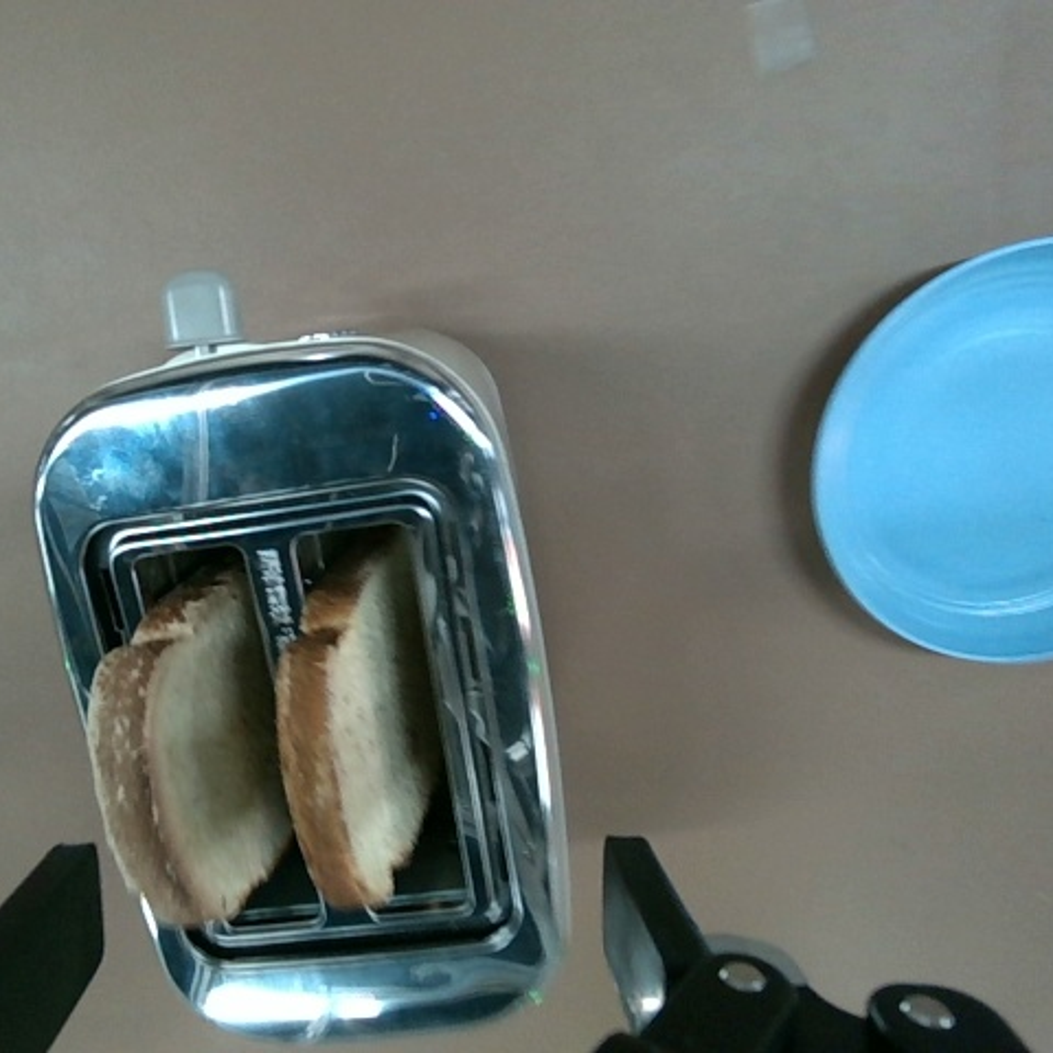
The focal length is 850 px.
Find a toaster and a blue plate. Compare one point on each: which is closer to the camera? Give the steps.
Toaster: at (240, 450), depth ≈ 25.1 cm
Blue plate: at (961, 437), depth ≈ 40.4 cm
Comparison: 25.1 < 40.4
Closer: toaster
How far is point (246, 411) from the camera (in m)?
0.249
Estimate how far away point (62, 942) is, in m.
0.134
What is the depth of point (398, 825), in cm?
26.9
